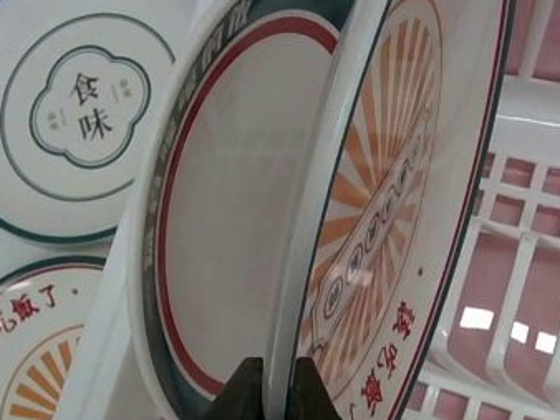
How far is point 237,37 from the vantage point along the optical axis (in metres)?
0.204

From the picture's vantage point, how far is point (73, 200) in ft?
1.267

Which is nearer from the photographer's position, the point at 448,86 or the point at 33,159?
the point at 448,86

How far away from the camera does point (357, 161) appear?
15.0 cm

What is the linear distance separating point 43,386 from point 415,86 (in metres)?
0.283

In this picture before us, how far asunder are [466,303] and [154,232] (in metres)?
0.179

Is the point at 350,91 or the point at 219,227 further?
the point at 219,227

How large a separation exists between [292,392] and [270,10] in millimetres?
139

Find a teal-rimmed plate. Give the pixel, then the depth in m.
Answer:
[211, 200], 0.223 m

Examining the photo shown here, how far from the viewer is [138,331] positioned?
17.5cm

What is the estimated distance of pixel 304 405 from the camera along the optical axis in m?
0.106

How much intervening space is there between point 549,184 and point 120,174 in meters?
0.232

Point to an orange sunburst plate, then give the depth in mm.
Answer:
(410, 167), 184 mm

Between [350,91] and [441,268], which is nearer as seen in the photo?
[350,91]

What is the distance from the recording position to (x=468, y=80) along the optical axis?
0.653ft

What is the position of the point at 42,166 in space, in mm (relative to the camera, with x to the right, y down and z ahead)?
(-140, -25, 397)

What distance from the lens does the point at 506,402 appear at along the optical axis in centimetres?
29.0

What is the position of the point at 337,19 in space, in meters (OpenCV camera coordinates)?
(0.021, -0.070, 0.249)

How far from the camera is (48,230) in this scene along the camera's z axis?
385 mm
